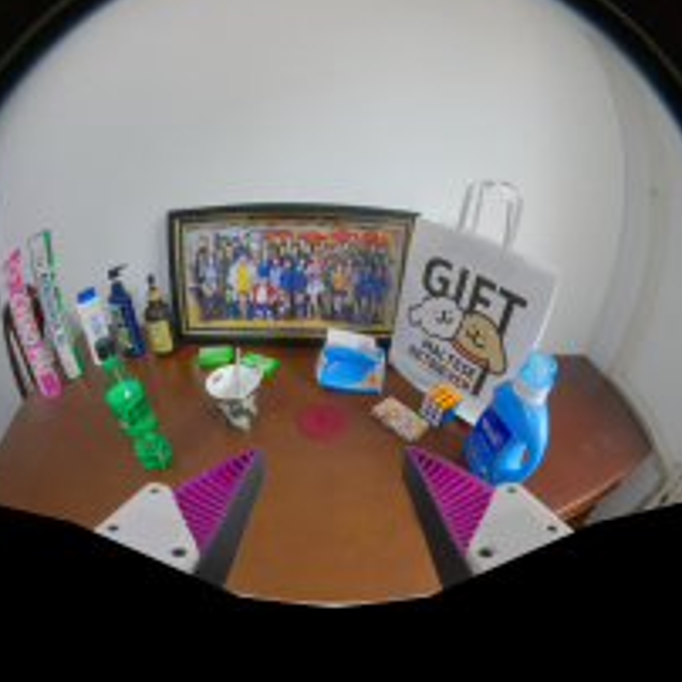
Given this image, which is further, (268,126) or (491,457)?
(268,126)

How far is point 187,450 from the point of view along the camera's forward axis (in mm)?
449

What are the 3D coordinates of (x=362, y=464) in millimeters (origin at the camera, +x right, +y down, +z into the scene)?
(38, 209, 471)

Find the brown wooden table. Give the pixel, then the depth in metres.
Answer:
(312, 504), 0.398 metres

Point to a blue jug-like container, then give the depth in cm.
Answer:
(514, 423), 36.6 cm

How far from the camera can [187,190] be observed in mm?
610

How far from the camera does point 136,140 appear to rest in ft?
1.63

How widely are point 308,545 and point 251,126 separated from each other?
0.85m

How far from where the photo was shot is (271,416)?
0.55 meters

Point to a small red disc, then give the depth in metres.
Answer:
[319,420], 0.551 metres

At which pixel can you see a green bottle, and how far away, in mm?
(136, 423), 334 mm

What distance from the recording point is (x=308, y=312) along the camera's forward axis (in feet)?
2.42

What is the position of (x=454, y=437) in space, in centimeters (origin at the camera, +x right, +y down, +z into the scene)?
(22.4, 18.9, 53.2)

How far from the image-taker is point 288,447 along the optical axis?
1.613 feet

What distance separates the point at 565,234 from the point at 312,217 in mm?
843

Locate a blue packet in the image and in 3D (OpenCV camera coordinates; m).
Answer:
[352,366], at (0.025, 0.053, 0.621)

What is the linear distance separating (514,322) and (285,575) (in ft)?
1.71

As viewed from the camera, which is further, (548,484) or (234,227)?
(234,227)

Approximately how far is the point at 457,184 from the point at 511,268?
0.39 meters

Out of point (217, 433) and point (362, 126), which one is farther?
point (362, 126)

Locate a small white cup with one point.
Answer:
(238,393)

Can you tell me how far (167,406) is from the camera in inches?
20.84

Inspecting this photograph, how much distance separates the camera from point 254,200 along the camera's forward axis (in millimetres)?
652
